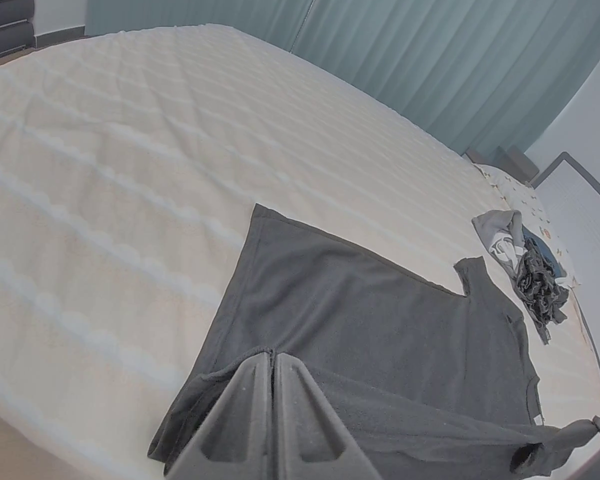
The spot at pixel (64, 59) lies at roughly 32.2 cm from the camera.
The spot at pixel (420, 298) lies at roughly 36.1 cm from the camera.
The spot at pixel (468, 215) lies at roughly 71.8 cm from the camera.
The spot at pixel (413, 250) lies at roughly 44.2 cm from the camera.
